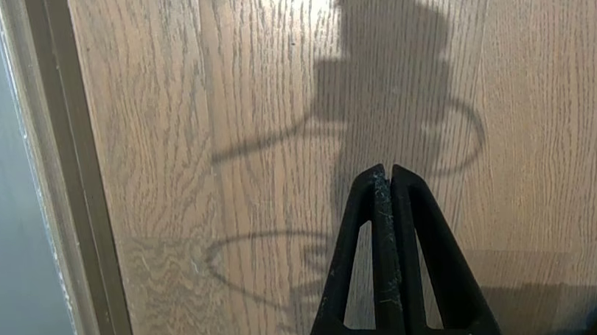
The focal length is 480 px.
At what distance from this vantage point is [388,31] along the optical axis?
0.441 meters

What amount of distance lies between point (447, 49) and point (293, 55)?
0.141 m

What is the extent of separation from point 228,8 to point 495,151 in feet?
0.938

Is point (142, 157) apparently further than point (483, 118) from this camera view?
Yes

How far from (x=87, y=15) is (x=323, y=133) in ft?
0.775

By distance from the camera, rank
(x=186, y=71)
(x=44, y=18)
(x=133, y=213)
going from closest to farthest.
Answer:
(x=44, y=18), (x=186, y=71), (x=133, y=213)

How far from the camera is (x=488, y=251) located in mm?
503

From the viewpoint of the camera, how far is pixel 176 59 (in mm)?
468

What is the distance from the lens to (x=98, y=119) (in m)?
0.494

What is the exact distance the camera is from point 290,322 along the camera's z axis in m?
0.558

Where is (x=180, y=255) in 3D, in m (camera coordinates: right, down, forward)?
(-0.130, 0.099, 0.542)

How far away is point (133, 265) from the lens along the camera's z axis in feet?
1.807

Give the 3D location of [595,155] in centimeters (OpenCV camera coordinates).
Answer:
(29.7, -1.3, 45.6)

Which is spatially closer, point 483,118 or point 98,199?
point 483,118

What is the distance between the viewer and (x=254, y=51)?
1.505 ft

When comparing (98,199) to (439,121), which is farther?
(98,199)

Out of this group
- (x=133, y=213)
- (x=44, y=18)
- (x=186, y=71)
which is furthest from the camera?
(x=133, y=213)

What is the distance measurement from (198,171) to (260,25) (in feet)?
0.520

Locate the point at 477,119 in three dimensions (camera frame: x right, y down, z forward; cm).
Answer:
(17.4, -4.6, 45.8)

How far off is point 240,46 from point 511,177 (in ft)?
0.970

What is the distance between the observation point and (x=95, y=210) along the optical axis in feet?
1.654

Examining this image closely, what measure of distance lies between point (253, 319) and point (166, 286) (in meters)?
0.106

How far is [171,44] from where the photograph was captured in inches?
18.26
